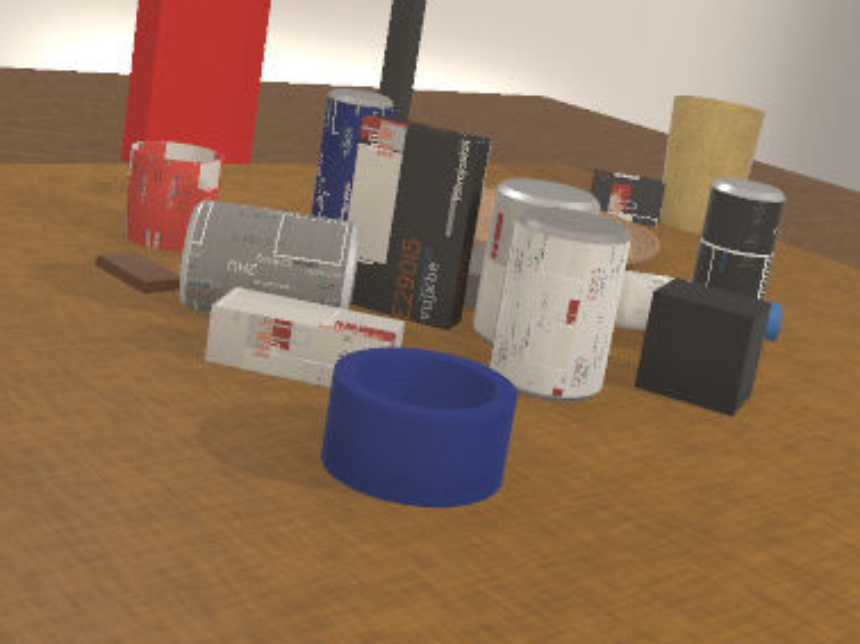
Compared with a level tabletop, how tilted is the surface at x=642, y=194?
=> 89 degrees
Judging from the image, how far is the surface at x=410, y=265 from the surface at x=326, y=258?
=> 93 millimetres
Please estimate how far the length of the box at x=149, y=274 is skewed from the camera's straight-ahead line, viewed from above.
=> 46 degrees
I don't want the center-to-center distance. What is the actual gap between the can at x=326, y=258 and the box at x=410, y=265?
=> 19 millimetres
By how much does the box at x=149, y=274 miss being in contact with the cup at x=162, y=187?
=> 44 millimetres
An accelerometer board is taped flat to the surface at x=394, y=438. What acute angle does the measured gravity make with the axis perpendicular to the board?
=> 90 degrees
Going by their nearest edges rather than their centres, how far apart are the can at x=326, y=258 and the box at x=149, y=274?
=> 12 millimetres
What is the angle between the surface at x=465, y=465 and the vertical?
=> 0 degrees
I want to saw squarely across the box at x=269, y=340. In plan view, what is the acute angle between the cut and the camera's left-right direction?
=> 82 degrees
